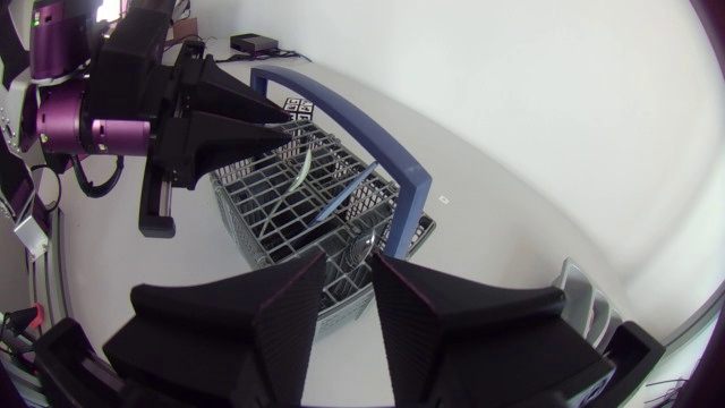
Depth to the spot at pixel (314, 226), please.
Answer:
20.7 cm
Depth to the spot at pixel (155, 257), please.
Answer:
26.3 cm
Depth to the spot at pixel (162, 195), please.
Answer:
11.8 cm
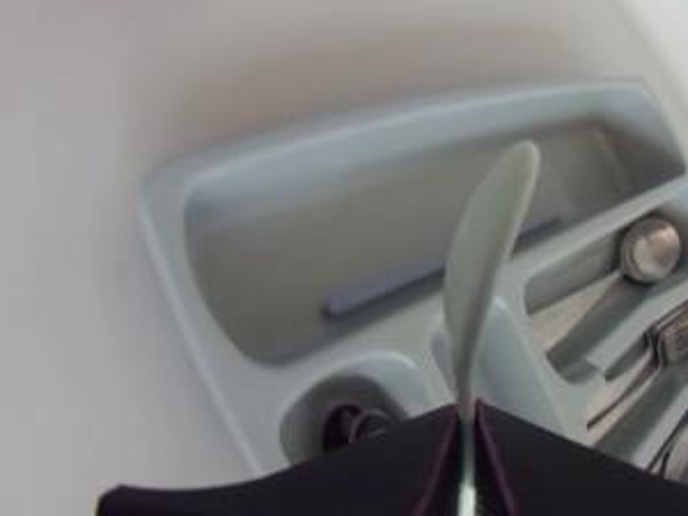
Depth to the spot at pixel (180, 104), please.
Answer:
22.6 cm
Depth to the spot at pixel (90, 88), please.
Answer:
20.9 cm
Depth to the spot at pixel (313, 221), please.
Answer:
23.4 cm
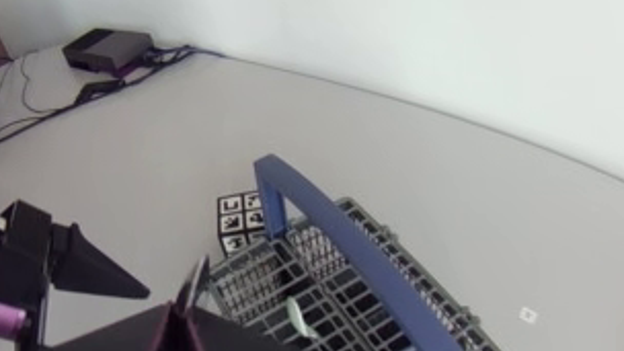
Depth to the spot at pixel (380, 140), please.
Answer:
66.6 cm
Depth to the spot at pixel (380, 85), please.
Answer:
75.9 cm
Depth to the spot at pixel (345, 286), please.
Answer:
34.4 cm
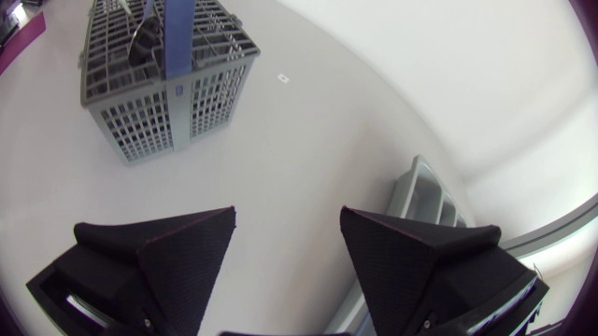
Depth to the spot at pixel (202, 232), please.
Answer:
7.3 cm
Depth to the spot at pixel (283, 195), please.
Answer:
24.9 cm
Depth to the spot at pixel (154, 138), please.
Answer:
17.3 cm
